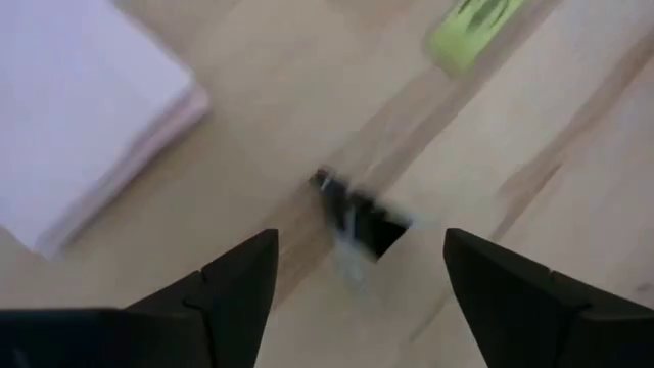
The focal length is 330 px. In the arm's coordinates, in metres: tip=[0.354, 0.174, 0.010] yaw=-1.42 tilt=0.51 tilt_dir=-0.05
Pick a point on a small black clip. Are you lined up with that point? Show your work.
Small black clip: at (357, 221)
Going straight down, the gripper lands at: (353, 240)
Error right in the picture ≈ 0.001 m
Error up in the picture ≈ 0.007 m
Picture right, in the arm's axes = (cos(yaw), sin(yaw)) = (cos(-1.42), sin(-1.42)) = (0.150, -0.989)
Picture up, in the arm's axes = (-sin(yaw), cos(yaw)) = (0.989, 0.150)
Move = error right × picture right + error up × picture up = 0.001 × (0.150, -0.989) + 0.007 × (0.989, 0.150) = (0.007, 0.000) m
New position = tip + move = (0.354, 0.174) + (0.007, 0.000) = (0.361, 0.174) m
Distance to move = √(0.007² + 0.000²) = 0.007 m
Lined up (within 0.02 m)? 0.007 < 0.02, so yes
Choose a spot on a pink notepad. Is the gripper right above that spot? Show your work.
Pink notepad: at (83, 112)
Going straight down, the gripper lands at: (353, 240)
Error right in the picture ≈ -0.090 m
Error up in the picture ≈ 0.041 m
Picture right, in the arm's axes = (cos(yaw), sin(yaw)) = (cos(-1.42), sin(-1.42)) = (0.150, -0.989)
Picture up, in the arm's axes = (-sin(yaw), cos(yaw)) = (0.989, 0.150)
Move = error right × picture right + error up × picture up = -0.090 × (0.150, -0.989) + 0.041 × (0.989, 0.150) = (0.027, 0.095) m
New position = tip + move = (0.354, 0.174) + (0.027, 0.095) = (0.381, 0.269) m
Distance to move = √(0.027² + 0.095²) = 0.099 m
Lined up (within 0.02 m)? 0.099 ≥ 0.02, so no
